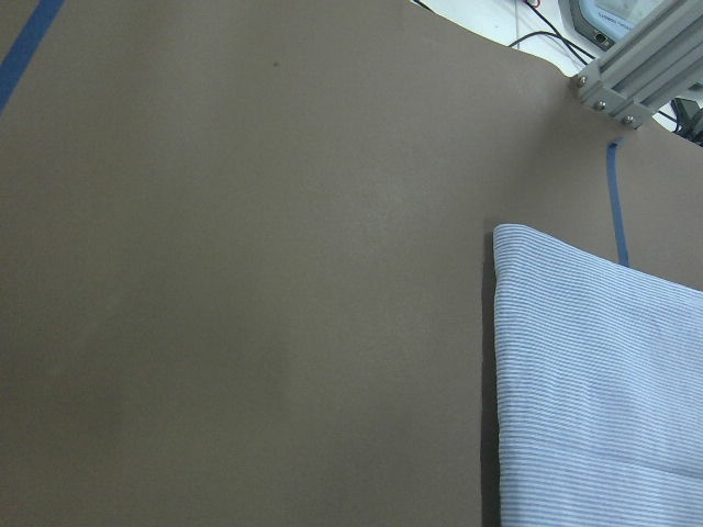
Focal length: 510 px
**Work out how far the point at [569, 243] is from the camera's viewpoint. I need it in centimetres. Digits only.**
35.5

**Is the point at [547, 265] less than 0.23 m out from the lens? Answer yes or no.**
no

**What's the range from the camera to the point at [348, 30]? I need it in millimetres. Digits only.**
348

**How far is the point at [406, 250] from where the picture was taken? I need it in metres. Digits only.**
0.295

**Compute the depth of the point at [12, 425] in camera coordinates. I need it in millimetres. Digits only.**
188

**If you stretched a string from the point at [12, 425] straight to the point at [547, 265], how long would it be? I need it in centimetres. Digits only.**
29.8

